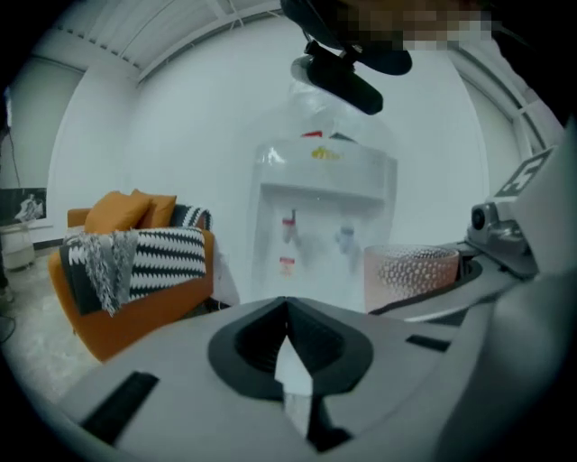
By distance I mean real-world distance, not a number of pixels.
What's the as-the-crow-flies distance from the spot at pixel 171,247 to the spot at pixel 322,349? A rough figure will do. Answer: 0.55 metres
Which one's further back, the spot at pixel 169,291 or the spot at pixel 211,196? Answer: The spot at pixel 211,196
Of the two, the spot at pixel 335,310 and the spot at pixel 301,242, which one is farther back? Answer: The spot at pixel 301,242
